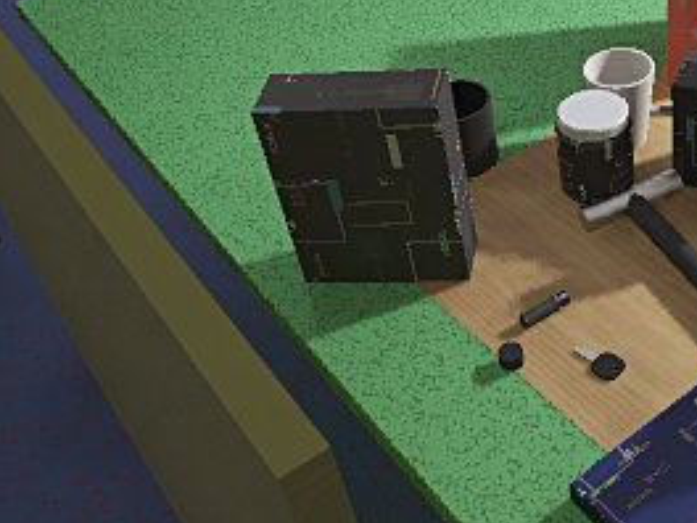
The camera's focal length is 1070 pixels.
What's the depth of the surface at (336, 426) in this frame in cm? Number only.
184
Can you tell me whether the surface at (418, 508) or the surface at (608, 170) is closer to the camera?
surface at (608, 170)
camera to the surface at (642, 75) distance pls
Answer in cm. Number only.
111
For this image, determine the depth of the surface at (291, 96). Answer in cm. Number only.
96
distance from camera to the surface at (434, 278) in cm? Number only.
105
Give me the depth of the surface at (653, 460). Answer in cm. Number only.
82
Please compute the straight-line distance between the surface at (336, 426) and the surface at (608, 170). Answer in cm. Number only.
92
